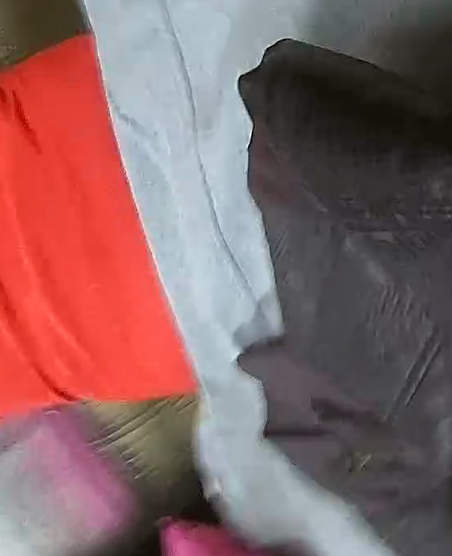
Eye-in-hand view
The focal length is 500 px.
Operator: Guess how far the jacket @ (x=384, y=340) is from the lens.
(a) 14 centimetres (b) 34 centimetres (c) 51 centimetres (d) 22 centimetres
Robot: d
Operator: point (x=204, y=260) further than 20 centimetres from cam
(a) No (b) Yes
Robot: b
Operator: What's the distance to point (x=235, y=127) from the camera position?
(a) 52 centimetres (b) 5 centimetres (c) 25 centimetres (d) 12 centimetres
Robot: c
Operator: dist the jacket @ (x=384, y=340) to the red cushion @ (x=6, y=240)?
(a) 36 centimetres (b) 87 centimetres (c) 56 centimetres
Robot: a
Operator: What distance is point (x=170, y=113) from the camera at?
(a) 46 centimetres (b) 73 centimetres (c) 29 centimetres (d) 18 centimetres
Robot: c
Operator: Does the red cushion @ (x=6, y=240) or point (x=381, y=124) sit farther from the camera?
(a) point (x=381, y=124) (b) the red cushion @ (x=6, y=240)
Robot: b
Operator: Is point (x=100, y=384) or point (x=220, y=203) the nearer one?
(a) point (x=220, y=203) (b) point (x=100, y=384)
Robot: a
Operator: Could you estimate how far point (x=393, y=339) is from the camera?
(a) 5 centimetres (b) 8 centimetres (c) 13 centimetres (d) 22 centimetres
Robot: d
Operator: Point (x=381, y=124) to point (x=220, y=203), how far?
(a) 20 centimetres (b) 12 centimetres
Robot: a
